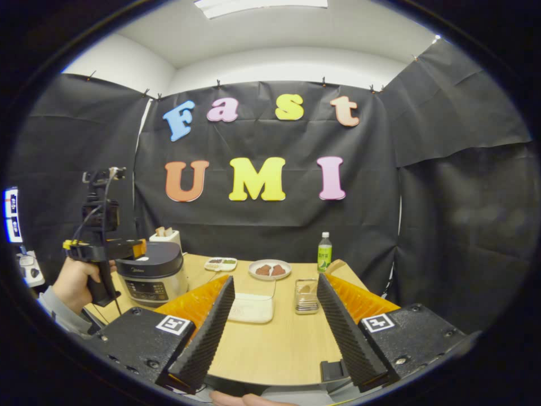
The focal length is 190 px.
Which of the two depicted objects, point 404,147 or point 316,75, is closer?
point 404,147

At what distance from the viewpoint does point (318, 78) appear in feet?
3.613

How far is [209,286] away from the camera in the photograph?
0.395ft

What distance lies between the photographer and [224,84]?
3.647 feet

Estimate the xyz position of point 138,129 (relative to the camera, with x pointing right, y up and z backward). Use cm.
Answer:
(-105.8, 67.4, -104.8)

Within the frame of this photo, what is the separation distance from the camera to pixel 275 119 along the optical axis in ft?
3.708

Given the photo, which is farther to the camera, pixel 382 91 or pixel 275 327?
pixel 382 91

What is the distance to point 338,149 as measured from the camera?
1.100 metres

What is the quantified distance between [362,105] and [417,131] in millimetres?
525

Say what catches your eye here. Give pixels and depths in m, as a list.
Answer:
- wooden table (272, 344): 0.325 m
- chopstick holder (306, 295): 0.480 m
- rice cooker (153, 273): 0.392 m

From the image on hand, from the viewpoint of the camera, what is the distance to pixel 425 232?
2.432ft

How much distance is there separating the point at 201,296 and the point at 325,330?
0.467m

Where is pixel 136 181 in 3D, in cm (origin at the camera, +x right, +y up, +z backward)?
(-99.8, 18.5, -107.7)

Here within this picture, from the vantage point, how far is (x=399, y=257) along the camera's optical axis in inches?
37.41

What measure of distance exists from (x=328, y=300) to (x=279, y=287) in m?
0.637

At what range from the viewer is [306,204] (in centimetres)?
114.0

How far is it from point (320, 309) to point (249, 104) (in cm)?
139.2

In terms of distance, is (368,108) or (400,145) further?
(368,108)
